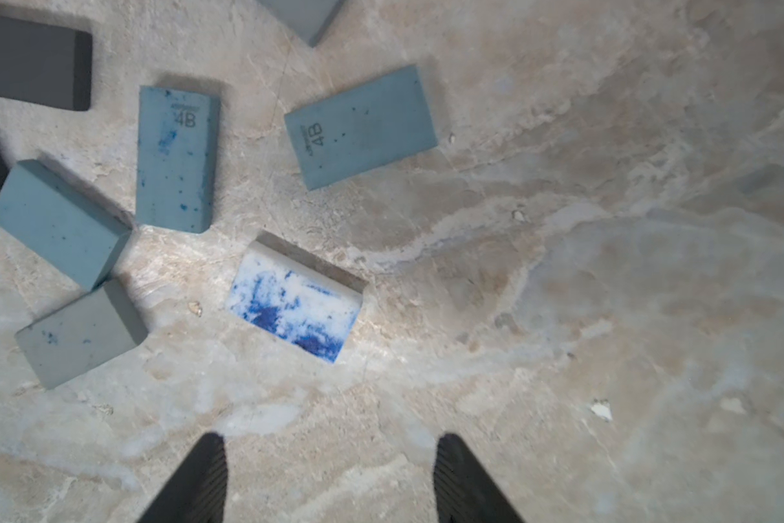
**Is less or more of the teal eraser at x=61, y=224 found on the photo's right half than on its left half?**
less

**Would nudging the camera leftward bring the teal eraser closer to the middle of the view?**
yes

